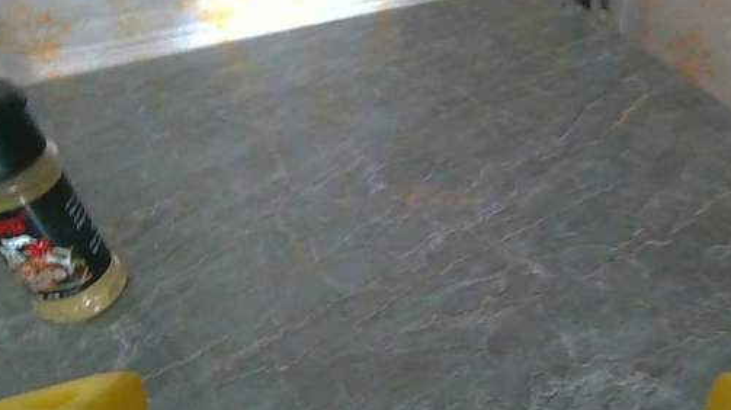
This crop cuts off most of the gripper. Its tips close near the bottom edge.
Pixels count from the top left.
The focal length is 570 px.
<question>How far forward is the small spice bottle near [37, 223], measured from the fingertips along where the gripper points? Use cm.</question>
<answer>12.8 cm</answer>
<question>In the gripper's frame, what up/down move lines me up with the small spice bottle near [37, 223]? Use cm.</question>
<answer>3.9 cm down</answer>
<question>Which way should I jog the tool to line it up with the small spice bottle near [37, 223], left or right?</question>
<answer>Left</answer>
